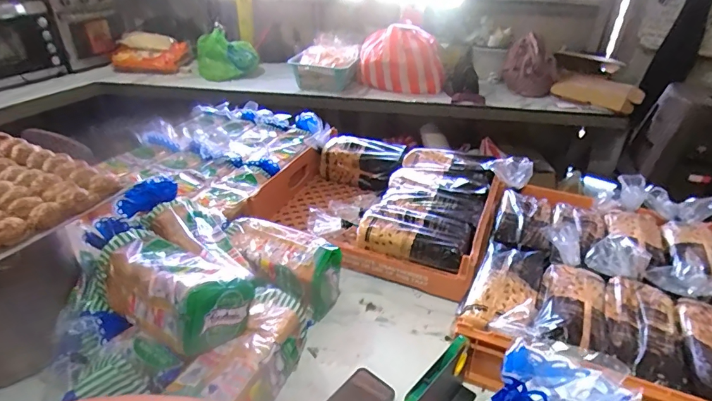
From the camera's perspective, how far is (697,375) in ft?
2.06

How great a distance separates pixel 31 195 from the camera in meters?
0.65

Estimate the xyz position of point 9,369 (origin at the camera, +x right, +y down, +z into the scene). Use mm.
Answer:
(-566, 275, 697)

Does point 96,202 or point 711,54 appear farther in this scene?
point 711,54

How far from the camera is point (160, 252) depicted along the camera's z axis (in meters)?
0.78

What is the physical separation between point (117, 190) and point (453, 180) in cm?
78.3

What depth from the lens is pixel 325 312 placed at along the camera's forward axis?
0.86 metres

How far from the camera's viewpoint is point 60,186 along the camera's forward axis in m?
0.67

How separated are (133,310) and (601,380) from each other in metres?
0.70

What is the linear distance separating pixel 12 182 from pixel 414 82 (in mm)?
1842

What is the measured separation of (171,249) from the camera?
794mm

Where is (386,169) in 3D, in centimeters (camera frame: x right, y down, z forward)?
(9.1, -9.1, 127.4)

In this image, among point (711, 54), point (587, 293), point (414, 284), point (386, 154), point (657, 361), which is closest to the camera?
point (657, 361)

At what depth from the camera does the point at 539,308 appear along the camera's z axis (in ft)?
2.44

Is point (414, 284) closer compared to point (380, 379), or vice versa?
point (380, 379)

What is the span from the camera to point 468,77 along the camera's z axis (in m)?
2.41

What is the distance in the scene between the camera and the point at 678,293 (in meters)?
0.76

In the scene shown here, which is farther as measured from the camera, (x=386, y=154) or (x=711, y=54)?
(x=711, y=54)

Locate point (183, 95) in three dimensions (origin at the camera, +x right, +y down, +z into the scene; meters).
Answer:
(-0.928, -0.562, 2.293)

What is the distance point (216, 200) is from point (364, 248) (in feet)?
1.29

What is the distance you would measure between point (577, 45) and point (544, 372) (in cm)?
260.1

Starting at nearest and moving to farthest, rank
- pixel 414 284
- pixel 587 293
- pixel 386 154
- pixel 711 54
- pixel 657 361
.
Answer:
pixel 657 361, pixel 587 293, pixel 414 284, pixel 386 154, pixel 711 54

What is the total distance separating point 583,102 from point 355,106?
1112 mm
